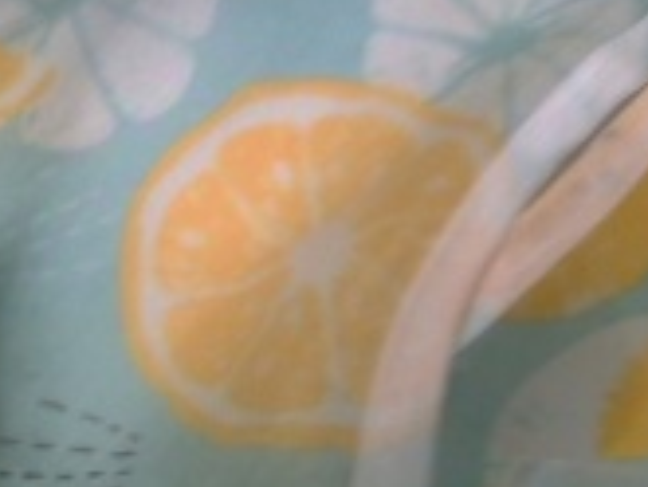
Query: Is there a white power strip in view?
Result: no
